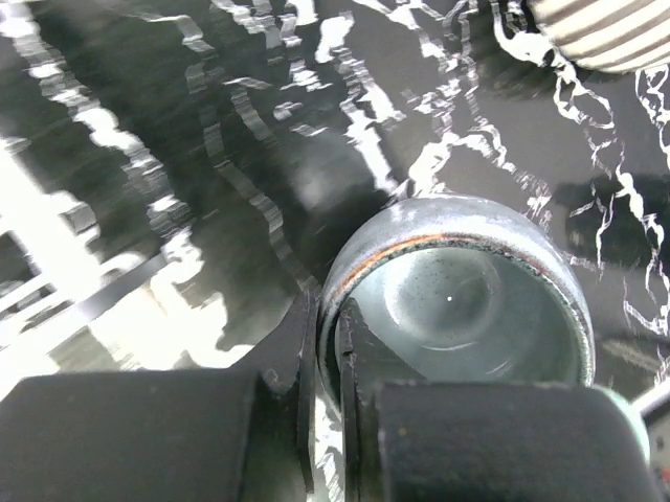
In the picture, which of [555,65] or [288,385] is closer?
[288,385]

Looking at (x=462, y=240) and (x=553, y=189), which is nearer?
(x=462, y=240)

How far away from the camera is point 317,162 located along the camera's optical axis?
200mm

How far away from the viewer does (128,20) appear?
0.174 meters

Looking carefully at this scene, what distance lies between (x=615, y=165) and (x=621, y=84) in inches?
1.75

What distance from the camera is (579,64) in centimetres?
19.8

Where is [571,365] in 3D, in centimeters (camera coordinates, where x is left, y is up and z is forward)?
(-7.5, -3.6, 13.0)

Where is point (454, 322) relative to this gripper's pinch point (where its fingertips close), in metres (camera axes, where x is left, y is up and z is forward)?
(-0.051, -0.009, 0.021)

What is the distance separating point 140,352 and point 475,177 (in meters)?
0.194

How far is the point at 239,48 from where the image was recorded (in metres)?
0.184

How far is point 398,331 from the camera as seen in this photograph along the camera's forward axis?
17.1 centimetres

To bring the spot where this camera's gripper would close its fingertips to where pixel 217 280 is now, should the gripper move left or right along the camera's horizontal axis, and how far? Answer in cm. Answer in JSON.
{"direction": "left", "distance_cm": 5.7}

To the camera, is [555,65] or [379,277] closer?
[379,277]

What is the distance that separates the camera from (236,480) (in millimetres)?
39

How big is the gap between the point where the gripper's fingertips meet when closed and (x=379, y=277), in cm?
2.6

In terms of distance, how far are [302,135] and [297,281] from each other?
0.072 m

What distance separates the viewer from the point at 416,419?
3.9cm

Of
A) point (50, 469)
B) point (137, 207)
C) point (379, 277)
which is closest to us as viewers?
point (50, 469)

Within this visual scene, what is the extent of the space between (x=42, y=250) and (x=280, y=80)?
0.134 meters

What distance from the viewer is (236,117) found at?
189mm

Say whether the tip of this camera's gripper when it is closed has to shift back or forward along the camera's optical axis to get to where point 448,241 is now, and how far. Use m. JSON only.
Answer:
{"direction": "back", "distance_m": 0.032}

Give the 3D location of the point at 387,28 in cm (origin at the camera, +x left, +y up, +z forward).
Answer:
(-2.5, 10.9, 19.5)

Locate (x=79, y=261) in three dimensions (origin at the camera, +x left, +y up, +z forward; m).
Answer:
(0.119, -0.003, 0.187)

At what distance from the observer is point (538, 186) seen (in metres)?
0.225

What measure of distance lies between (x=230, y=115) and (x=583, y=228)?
20.5cm

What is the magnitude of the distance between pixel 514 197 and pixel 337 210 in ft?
0.327

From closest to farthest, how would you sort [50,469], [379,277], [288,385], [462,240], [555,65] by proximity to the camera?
[50,469]
[288,385]
[462,240]
[379,277]
[555,65]
